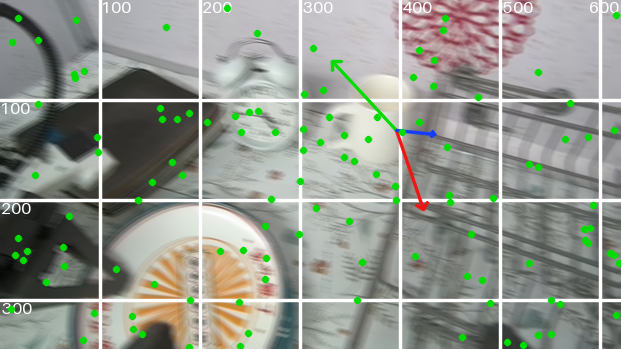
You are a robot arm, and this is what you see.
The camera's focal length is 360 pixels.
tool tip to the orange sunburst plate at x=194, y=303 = 29.9 centimeters.
